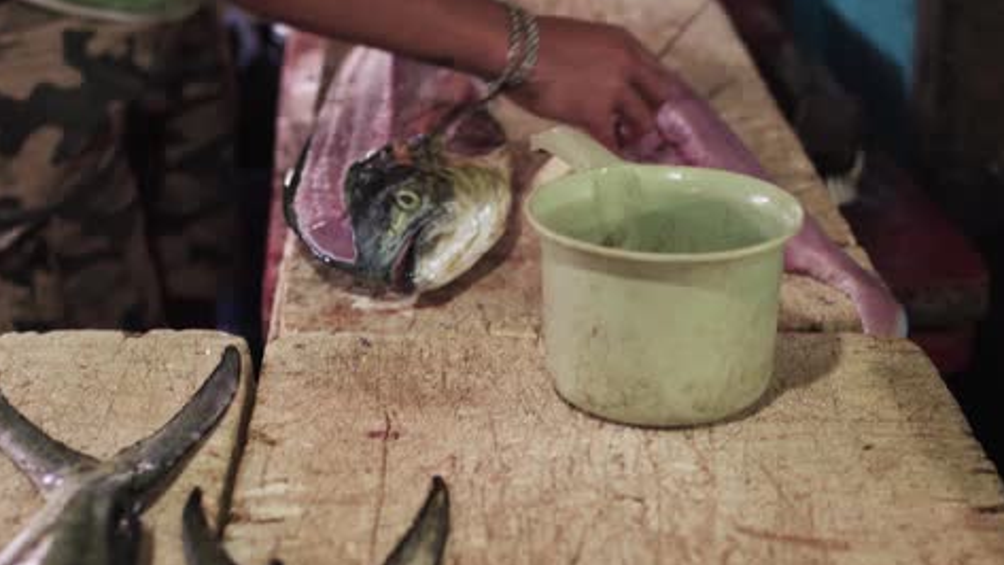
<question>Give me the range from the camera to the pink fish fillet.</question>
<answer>Maybe 1.34 metres.</answer>
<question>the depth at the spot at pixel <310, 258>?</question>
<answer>The spot at pixel <310, 258> sits about 1.38 metres away.</answer>
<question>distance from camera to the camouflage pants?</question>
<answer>About 1.75 metres from the camera.</answer>
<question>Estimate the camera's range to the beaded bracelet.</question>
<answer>Close to 1.46 metres.</answer>
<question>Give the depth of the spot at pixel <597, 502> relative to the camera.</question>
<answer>Around 1.12 metres.</answer>
